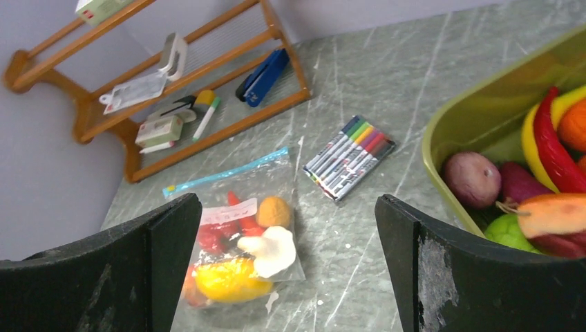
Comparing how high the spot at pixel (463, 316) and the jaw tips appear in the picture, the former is lower.
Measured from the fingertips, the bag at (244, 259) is 355mm away.
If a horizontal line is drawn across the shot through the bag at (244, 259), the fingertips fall above it.
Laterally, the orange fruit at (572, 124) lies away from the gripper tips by 336mm right.
